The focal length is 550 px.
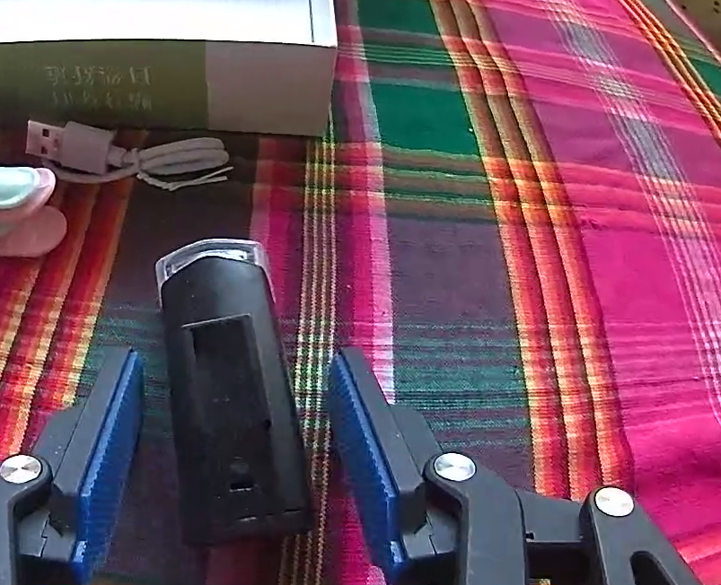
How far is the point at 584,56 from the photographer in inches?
9.42

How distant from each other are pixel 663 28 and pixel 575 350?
263 mm

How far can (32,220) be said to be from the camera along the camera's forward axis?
13.0 cm

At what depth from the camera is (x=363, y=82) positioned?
0.195 metres

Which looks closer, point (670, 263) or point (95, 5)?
point (670, 263)

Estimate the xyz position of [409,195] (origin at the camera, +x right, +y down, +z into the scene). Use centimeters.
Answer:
(1.6, -2.9, 16.9)

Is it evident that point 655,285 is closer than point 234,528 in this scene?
No

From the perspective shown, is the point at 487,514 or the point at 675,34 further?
the point at 675,34

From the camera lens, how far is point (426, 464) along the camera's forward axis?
87mm

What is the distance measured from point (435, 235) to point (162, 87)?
9.2 centimetres

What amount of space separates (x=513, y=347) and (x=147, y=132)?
5.05 inches

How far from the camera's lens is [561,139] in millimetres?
198

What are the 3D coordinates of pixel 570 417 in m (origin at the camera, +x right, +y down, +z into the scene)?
(0.057, 0.034, 0.138)

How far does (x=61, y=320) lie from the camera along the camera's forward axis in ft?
0.413

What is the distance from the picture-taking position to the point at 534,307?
0.508 feet

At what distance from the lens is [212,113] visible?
0.159 m

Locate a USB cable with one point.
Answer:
[108, 152]

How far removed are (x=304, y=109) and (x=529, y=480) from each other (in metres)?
0.123
